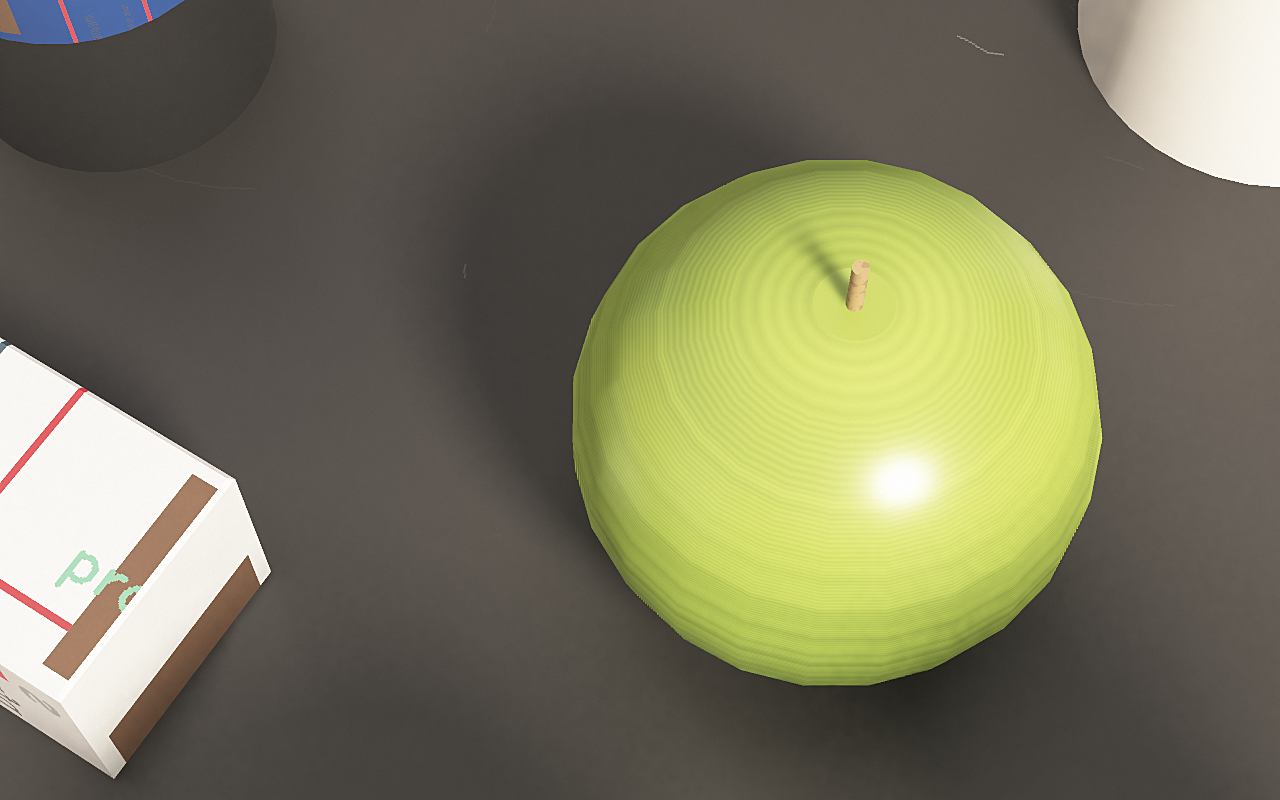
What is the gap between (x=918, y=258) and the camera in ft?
1.037

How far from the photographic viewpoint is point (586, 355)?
13.16 inches

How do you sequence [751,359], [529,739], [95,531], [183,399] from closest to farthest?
[751,359], [95,531], [529,739], [183,399]

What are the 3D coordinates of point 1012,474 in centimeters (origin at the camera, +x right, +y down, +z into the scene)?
(5.2, 1.0, 31.2)

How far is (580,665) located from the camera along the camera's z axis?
1.202 feet

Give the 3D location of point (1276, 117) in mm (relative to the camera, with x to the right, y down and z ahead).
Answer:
(111, -49, 389)

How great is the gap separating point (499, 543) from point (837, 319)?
0.091 meters

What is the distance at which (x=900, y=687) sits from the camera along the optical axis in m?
0.365

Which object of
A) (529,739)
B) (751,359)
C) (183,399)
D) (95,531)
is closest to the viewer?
(751,359)

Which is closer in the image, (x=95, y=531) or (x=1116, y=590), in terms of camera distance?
(x=95, y=531)

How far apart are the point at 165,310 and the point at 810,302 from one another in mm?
138

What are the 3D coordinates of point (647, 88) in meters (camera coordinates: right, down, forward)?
(0.001, -0.059, 0.418)

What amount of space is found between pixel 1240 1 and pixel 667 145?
10.6cm

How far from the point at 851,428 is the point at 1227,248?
5.03 inches

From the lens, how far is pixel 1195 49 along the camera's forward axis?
1.259 feet

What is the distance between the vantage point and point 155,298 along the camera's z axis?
15.65 inches

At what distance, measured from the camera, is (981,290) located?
0.316 m

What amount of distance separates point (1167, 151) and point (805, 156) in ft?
0.219

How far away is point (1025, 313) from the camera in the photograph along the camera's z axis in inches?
12.53

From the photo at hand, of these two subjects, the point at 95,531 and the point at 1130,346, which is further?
the point at 1130,346

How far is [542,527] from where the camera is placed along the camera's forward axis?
37.7cm

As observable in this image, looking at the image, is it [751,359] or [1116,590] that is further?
[1116,590]
